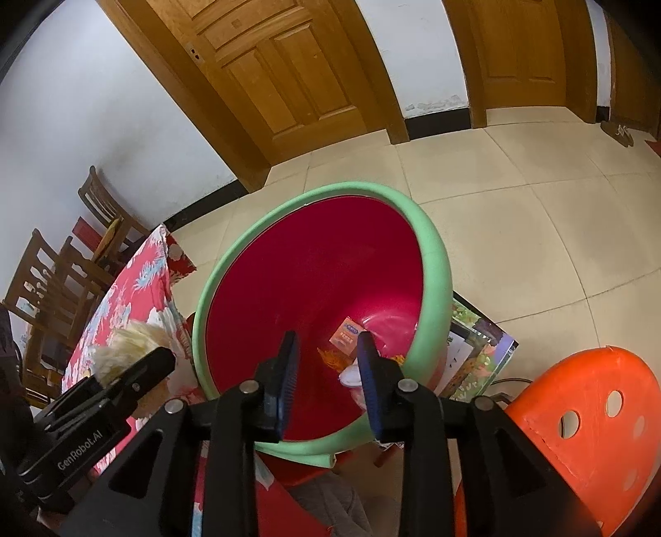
What's the distance to point (254,141) from the camera position?
1.375 m.

What's the distance to point (312,66) from the camera position?
0.972 m.

What's the distance to point (297,255) from the camera position?
0.311 m.

What's the distance to point (217,103) from the camera position?
1.085 m.

What's the distance to point (172,164) from the camera position?
1.260 m.

What's the distance to point (360,81) from the camera position?
1.038 m.

Calculate the distance from point (217,103) to point (360,81).
0.791 m.

